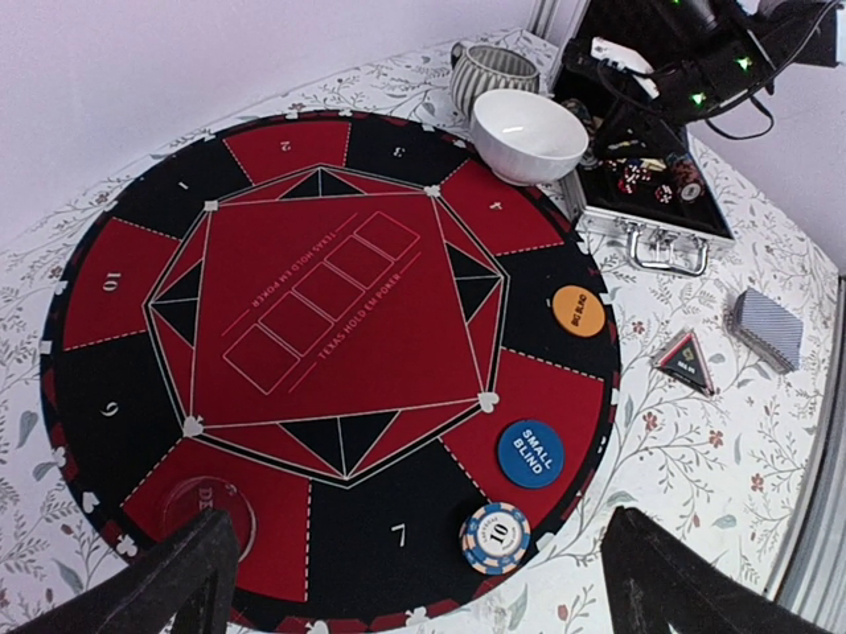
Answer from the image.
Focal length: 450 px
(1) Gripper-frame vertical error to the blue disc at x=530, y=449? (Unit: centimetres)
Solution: The up/down move of the end effector in its own frame that lines it up with the blue disc at x=530, y=449 is 12.5 cm down.
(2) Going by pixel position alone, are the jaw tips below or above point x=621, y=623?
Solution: The jaw tips appear above point x=621, y=623 in the image.
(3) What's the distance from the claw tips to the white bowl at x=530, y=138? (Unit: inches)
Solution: Around 16.7 in, I'd say.
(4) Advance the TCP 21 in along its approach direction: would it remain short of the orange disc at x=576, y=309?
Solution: no
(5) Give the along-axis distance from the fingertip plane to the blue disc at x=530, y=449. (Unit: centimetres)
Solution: 16.2 cm from the fingertips.
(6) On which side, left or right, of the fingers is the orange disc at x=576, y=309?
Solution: Right!
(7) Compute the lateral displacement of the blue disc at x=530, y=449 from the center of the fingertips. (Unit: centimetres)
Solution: 7.6 cm to the right to line up with the blue disc at x=530, y=449.
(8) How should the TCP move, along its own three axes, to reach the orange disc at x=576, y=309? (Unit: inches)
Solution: The fingertips will meet the orange disc at x=576, y=309 after a gripper-frame move of 5.2 in to the right, 2.7 in down and 10.5 in forward.
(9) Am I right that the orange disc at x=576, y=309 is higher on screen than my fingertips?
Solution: Yes.
